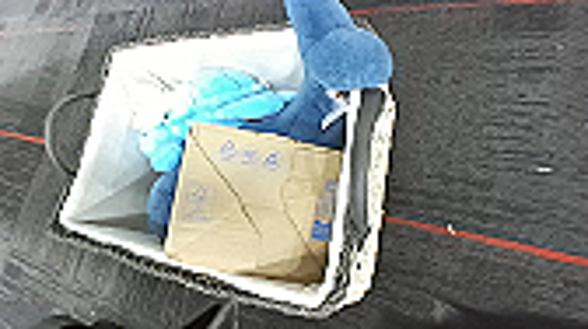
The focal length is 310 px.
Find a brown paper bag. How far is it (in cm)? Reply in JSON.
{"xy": [250, 201], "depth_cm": 29.1}
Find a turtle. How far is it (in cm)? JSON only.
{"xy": [201, 110], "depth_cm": 37.8}
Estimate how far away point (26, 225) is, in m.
0.695
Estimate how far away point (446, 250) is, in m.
0.372
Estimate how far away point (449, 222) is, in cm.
37.9
